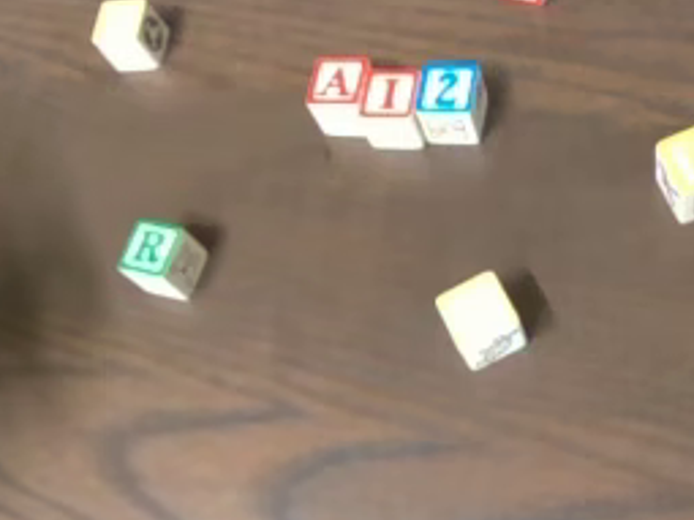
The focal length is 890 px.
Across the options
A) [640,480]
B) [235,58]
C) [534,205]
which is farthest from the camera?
[235,58]

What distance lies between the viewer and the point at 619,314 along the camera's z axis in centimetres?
40.3

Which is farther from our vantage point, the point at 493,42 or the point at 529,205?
the point at 493,42

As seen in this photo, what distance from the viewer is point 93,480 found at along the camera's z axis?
1.495 ft

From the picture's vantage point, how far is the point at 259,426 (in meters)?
0.439

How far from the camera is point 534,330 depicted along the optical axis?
1.356 ft

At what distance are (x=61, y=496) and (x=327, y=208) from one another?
20.4 centimetres

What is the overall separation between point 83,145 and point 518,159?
0.269 metres

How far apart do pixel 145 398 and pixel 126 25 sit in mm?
226

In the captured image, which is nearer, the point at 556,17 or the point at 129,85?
the point at 556,17

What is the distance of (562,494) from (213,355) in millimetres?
192

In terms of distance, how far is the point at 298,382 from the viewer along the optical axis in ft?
1.449

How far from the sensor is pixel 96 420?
47.0 centimetres

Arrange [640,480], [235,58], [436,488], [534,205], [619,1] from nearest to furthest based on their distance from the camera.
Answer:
[640,480] → [436,488] → [534,205] → [619,1] → [235,58]

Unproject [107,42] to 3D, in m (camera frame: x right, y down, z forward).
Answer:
(-0.142, -0.129, 0.547)

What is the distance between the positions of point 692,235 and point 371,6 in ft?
0.771

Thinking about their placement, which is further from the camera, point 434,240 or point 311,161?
point 311,161

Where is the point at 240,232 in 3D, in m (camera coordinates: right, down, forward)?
(-0.057, -0.014, 0.491)

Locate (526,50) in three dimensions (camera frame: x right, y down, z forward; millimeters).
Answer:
(98, -113, 482)

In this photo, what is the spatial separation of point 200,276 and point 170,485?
0.113 meters

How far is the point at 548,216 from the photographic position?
43.6 centimetres

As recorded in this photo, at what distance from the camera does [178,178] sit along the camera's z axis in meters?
0.520

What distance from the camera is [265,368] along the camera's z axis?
0.451 meters
